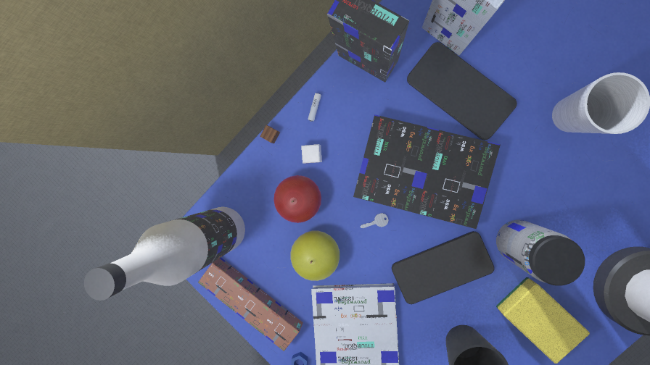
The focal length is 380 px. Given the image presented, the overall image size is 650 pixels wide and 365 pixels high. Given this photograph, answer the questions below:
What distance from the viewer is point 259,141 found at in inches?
24.98

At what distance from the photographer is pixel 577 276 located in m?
0.461

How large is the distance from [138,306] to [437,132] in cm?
143.4

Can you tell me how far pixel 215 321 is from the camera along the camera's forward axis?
148.9 centimetres

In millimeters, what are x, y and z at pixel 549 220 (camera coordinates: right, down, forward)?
(344, 58, 589)

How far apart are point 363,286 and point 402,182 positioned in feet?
0.595

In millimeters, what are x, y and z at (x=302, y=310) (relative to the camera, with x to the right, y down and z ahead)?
(-37, 213, 639)

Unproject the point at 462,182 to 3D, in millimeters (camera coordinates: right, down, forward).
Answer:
(203, -1, 567)

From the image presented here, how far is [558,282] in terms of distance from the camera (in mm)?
464

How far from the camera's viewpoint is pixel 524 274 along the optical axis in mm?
597

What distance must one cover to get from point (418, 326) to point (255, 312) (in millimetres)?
262

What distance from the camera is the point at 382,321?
0.608 m

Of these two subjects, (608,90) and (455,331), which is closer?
(608,90)

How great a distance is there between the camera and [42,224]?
5.096ft

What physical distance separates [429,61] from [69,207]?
5.060 feet

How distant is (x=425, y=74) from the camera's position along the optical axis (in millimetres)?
592

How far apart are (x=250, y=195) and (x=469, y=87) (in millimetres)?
386

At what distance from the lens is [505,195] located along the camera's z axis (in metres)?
0.595

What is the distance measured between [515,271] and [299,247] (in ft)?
1.110
